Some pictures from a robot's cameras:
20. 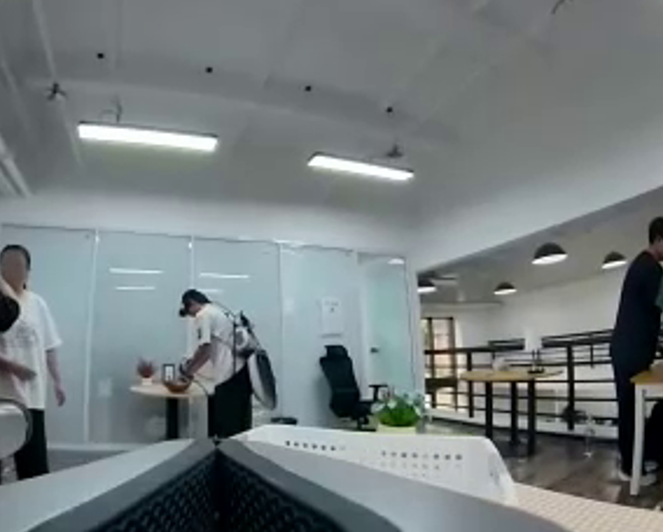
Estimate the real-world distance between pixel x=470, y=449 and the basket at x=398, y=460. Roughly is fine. Just about 0.1m.
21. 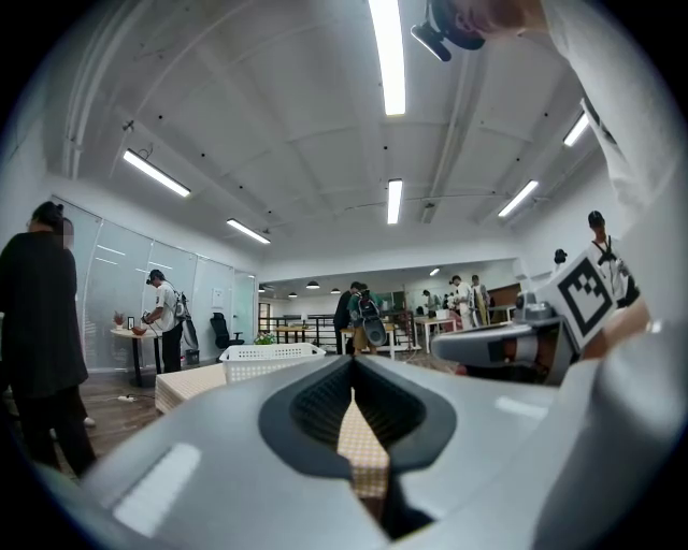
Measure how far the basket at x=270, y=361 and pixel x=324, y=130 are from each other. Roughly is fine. Close to 2.8m.
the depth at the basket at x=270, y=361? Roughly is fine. 0.4m, roughly.
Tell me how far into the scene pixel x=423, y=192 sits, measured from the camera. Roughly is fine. That's 3.1m.
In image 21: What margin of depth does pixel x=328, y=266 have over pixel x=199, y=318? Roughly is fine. Around 1.6m deeper.
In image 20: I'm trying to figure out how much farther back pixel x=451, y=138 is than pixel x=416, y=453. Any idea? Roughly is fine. About 3.9m further away.
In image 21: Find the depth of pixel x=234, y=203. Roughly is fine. 3.0m.
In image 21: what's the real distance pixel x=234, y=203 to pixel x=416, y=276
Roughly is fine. ~5.4m
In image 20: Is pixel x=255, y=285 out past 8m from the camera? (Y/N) N
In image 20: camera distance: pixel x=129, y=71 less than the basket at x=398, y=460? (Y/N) N
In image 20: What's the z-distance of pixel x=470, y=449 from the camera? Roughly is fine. Its depth is about 0.5m.
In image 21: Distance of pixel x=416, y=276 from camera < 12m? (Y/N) Y
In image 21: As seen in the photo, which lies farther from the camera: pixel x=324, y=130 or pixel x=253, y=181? Pixel x=253, y=181.
